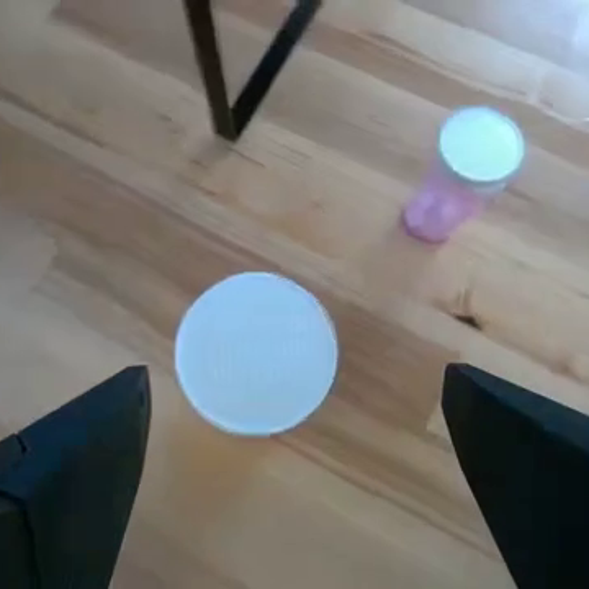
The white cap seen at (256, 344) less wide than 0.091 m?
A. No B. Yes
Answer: B
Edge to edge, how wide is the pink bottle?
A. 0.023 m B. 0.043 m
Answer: A
